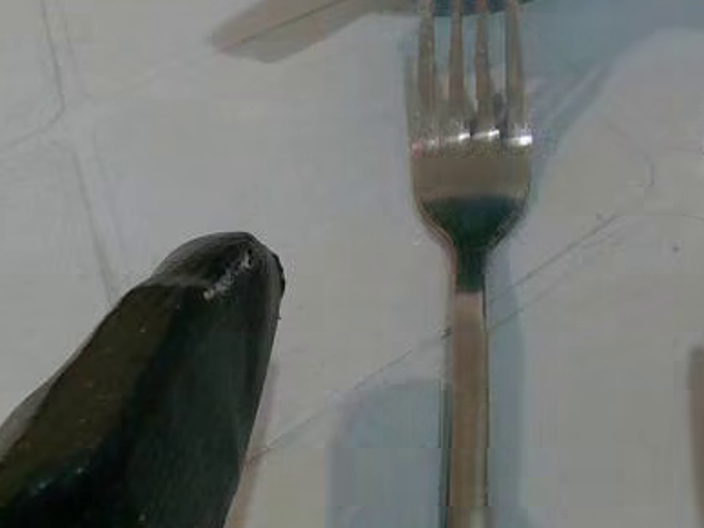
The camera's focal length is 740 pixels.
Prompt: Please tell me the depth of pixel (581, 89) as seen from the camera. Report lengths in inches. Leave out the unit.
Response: 6.3

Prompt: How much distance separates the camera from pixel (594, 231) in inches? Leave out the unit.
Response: 5.2

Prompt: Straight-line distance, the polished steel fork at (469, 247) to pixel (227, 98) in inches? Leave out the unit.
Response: 3.0

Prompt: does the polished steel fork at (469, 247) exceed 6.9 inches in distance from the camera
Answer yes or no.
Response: No

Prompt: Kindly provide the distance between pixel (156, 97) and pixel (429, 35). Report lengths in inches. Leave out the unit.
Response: 2.7

